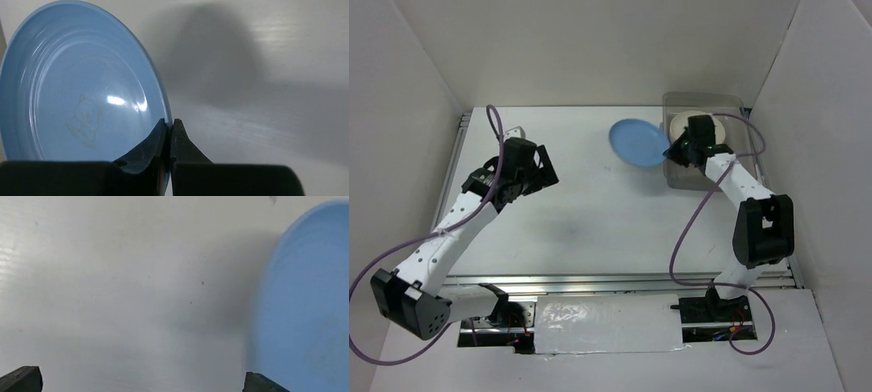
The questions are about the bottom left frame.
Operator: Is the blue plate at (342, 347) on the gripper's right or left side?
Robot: The answer is right.
